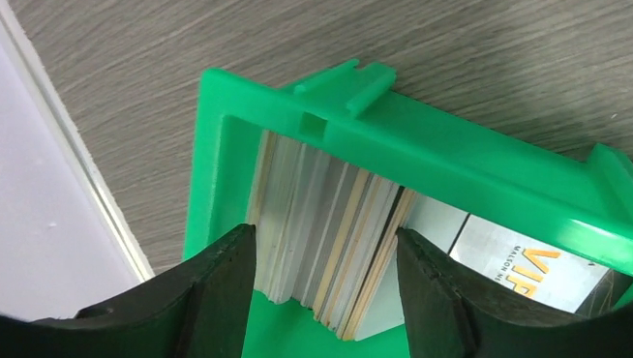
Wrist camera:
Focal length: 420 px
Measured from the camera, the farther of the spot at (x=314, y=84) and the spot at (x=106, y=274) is the spot at (x=106, y=274).
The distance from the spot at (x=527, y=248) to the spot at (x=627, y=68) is 7 cm.
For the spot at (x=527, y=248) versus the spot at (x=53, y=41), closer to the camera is the spot at (x=527, y=248).
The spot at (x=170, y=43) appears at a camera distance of 21 cm.
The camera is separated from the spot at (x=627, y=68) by 14 cm.
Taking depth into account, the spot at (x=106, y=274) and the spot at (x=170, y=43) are 23 cm apart.
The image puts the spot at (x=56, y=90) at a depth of 25 cm.
